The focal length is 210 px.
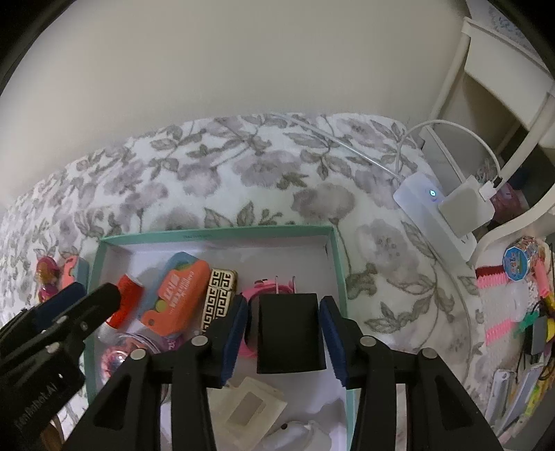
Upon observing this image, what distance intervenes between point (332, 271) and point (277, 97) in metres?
0.28

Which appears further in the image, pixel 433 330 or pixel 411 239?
pixel 411 239

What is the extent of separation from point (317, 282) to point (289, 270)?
0.03 meters

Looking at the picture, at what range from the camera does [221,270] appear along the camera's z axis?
0.536 feet

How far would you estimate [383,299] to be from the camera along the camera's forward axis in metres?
0.17

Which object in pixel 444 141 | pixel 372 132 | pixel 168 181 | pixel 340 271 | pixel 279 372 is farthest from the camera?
pixel 444 141

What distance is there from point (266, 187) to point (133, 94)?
297 mm

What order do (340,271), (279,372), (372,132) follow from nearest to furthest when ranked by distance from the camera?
1. (279,372)
2. (340,271)
3. (372,132)

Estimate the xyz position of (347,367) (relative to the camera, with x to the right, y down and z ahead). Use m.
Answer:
(0.025, 0.046, 0.068)

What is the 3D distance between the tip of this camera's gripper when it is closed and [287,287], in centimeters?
2.9

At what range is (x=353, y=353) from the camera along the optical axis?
0.07 meters

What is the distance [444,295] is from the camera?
0.17 meters

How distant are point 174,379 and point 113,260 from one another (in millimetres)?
185

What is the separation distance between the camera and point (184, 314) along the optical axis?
0.14 m

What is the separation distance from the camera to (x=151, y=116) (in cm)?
26.6

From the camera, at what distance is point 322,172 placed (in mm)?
231

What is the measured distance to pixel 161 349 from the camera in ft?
0.47

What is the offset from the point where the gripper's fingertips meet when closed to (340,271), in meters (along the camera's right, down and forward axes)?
(0.043, -0.017, 0.024)

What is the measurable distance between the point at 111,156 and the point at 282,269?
34.6 cm

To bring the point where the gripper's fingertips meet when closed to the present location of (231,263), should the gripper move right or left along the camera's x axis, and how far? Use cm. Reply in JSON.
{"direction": "left", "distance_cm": 4.4}

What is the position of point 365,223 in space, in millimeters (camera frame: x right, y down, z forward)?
(86, -21, 204)

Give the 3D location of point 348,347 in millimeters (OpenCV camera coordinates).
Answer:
(27, 42, 77)

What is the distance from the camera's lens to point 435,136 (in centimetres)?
28.9

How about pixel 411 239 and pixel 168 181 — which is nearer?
pixel 411 239

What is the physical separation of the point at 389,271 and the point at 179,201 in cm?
22.8

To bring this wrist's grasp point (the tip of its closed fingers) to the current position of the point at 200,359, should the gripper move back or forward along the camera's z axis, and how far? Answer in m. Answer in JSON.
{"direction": "back", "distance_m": 0.060}

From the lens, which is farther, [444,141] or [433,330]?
[444,141]
